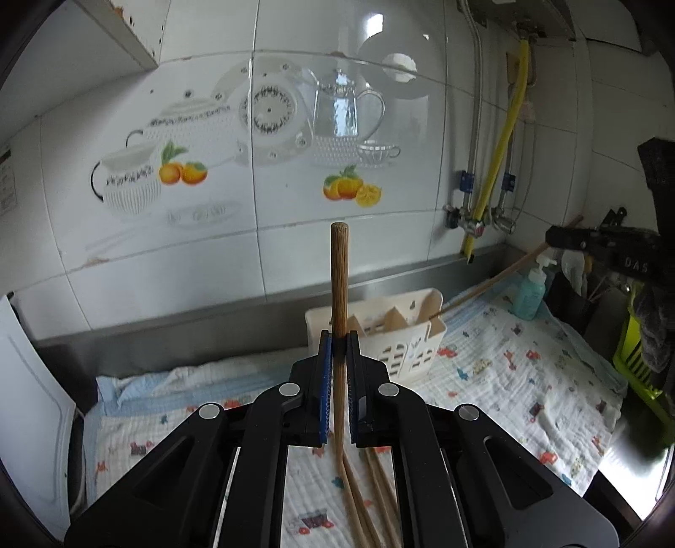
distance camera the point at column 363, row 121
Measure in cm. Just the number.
33.3
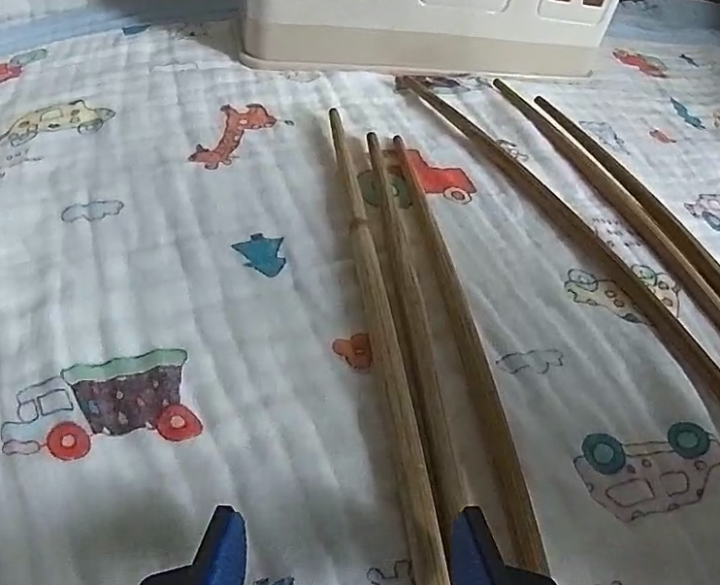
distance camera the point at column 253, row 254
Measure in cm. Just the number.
18.3
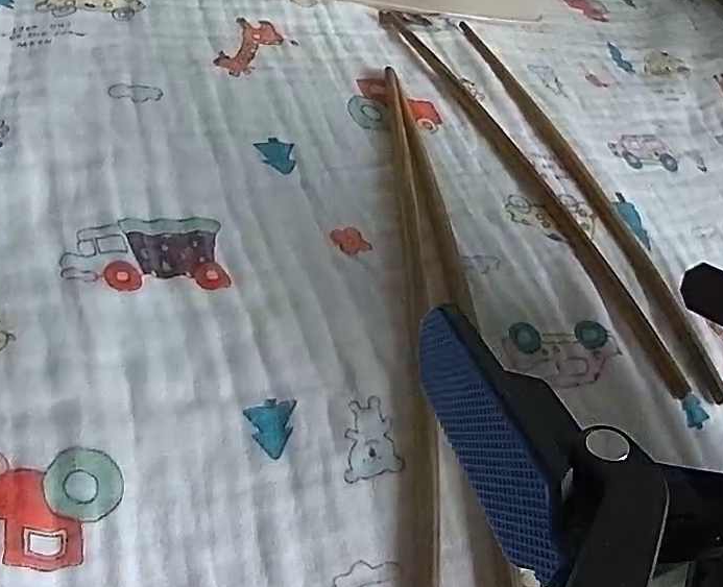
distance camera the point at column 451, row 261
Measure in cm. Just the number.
24.1
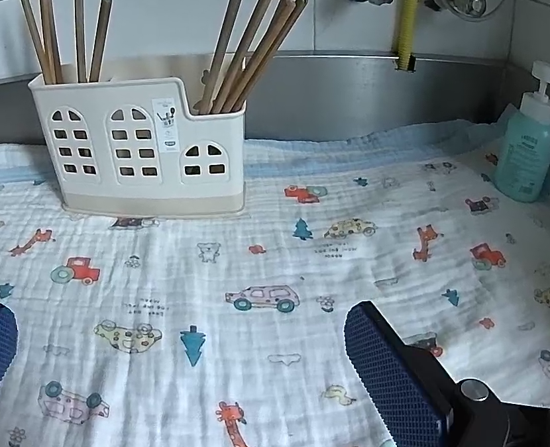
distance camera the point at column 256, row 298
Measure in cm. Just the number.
31.4
